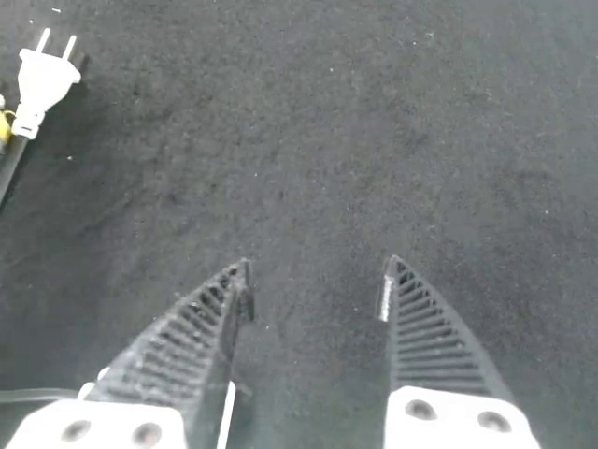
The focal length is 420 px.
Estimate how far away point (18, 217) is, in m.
0.186
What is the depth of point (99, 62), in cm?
20.9
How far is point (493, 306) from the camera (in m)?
0.185
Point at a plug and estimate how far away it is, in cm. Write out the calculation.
Position in the image: (47, 75)
Endpoints: (18, 82), (70, 87)
Apparent span = sqrt((70 - 18)^2 + (87 - 82)^2) = 52 px
Real span: about 2.3 cm
Distance from the camera = focal length * real span / apparent span = 420 * 2.3 / 52 = 18.6 cm
